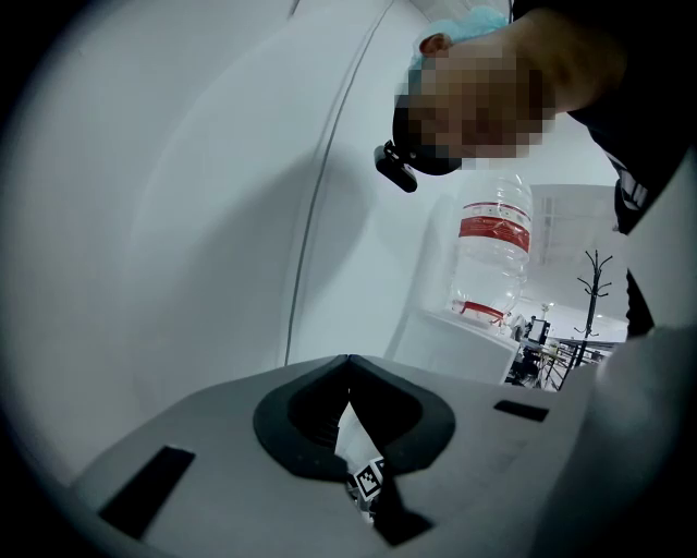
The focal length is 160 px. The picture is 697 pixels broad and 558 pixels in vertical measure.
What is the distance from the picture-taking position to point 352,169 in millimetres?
273

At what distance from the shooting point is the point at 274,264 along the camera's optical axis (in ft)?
0.817

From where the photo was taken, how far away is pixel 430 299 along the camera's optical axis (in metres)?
0.484

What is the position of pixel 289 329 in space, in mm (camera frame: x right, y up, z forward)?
(-109, -94, 283)

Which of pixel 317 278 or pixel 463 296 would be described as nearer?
pixel 317 278

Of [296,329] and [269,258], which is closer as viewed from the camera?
[269,258]

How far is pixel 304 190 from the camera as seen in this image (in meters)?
0.243

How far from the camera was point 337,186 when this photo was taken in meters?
0.268

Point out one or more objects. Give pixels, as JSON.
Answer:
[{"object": "water bottle", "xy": [493, 245]}]

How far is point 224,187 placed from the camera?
0.609 ft

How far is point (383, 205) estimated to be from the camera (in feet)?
1.072

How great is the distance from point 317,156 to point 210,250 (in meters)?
0.225

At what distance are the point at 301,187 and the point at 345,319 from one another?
0.265m

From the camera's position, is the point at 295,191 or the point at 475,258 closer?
the point at 295,191

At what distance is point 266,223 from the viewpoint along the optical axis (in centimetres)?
22.9

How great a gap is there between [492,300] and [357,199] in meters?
0.382

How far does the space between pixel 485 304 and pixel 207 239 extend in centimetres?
56.1

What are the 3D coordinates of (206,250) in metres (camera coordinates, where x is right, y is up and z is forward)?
(-0.206, 0.041, 0.192)
